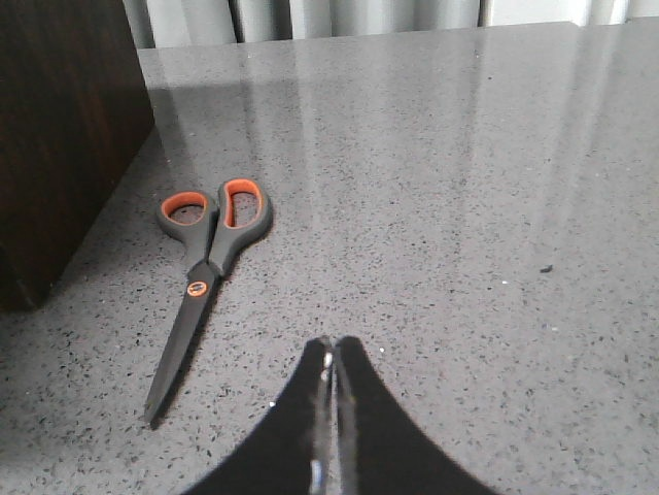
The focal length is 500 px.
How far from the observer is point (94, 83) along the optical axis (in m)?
0.36

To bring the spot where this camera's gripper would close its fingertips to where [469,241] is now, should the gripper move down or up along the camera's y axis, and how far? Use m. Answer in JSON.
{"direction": "up", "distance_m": 0.029}

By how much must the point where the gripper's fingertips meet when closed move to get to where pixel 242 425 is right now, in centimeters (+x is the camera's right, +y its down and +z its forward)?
(-4.0, 5.0, 10.3)

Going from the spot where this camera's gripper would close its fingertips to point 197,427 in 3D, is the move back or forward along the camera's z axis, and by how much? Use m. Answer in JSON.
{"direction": "forward", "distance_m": 0.103}

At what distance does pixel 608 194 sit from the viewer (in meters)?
0.35

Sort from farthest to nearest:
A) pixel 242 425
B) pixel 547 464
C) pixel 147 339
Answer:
pixel 147 339 → pixel 242 425 → pixel 547 464

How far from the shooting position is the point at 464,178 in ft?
1.24

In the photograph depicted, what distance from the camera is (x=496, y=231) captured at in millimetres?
323

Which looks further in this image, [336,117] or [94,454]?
[336,117]

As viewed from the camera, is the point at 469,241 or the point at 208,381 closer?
the point at 208,381

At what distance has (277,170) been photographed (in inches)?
15.91

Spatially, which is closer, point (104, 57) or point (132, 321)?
point (132, 321)

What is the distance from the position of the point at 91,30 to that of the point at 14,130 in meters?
0.13

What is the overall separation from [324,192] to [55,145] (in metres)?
0.18

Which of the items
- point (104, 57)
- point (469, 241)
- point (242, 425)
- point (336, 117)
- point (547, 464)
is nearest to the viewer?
point (547, 464)

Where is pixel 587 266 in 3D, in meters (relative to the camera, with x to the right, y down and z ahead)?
(0.146, 0.017, 0.292)

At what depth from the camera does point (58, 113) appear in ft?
1.01

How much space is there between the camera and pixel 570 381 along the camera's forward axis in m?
0.23

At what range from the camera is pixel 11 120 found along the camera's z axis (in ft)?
0.87

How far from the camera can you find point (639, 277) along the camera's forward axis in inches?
11.11

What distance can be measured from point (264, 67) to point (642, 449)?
1.763ft

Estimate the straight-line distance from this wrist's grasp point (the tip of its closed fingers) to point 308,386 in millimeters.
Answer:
29

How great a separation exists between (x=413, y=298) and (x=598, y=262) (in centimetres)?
11.2

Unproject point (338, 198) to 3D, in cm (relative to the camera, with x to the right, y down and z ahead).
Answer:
(0.3, -2.8, 36.6)

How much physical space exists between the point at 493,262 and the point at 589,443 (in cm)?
11.6

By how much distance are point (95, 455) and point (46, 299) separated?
0.12m

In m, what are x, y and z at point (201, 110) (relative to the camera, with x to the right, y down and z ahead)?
(-0.133, -0.127, 0.511)
